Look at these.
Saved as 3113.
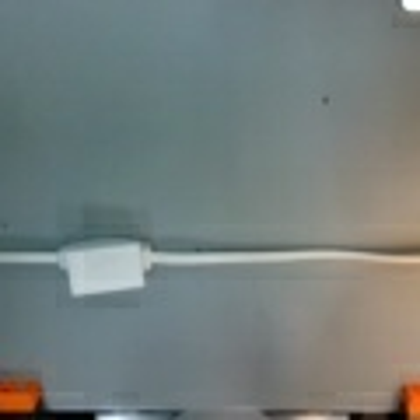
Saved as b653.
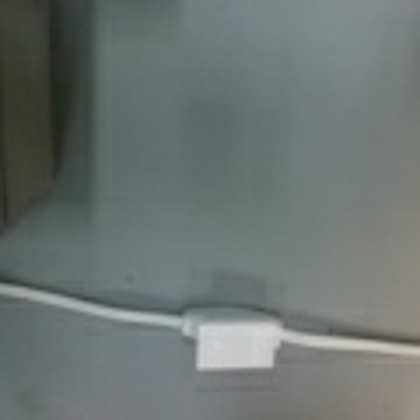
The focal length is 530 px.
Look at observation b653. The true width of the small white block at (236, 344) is 3.3 cm.
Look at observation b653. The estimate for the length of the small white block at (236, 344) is 4.9 cm.
